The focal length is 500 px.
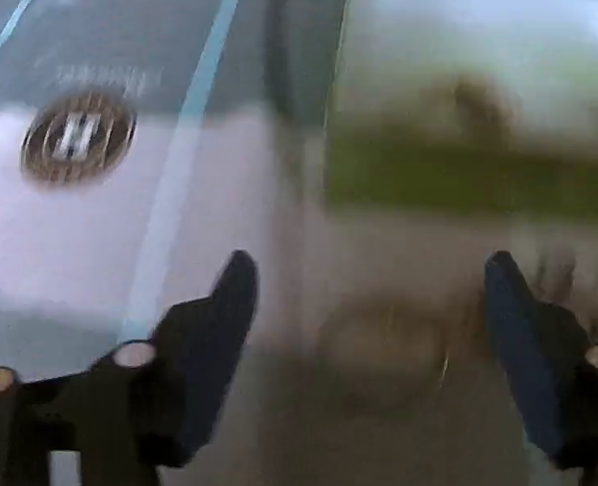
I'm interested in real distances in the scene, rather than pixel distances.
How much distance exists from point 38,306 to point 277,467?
0.149 m

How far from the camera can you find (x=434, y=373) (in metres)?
0.227

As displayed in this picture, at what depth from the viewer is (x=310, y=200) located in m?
0.273

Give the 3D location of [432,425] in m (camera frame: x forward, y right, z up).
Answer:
(0.215, 0.058, -0.087)

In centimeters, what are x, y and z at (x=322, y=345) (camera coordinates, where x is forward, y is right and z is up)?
(23.6, 1.0, -5.0)

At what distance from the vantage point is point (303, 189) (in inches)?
10.84

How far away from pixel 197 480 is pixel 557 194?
22.3 centimetres

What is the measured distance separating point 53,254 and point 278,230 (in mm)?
130

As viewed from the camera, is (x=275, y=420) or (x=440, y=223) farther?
(x=440, y=223)

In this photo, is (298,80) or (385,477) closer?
(385,477)

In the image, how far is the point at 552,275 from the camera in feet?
0.806

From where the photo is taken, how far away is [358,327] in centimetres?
24.0

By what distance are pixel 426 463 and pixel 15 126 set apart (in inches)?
12.68

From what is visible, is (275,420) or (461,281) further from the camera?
(461,281)

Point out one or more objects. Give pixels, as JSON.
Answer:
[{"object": "ring-shaped bangle", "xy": [384, 344]}]

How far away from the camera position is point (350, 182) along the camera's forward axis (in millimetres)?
243

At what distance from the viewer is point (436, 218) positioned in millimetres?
264

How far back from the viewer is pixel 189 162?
287mm
